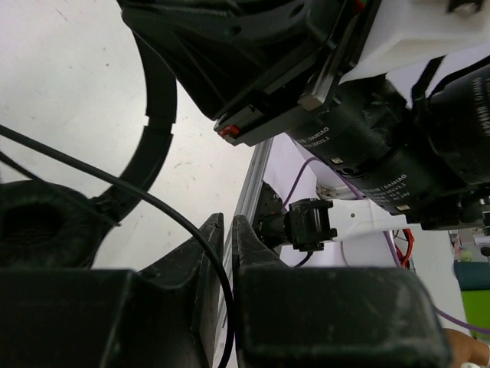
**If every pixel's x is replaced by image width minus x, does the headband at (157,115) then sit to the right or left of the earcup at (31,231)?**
left

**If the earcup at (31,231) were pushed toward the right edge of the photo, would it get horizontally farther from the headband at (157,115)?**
no

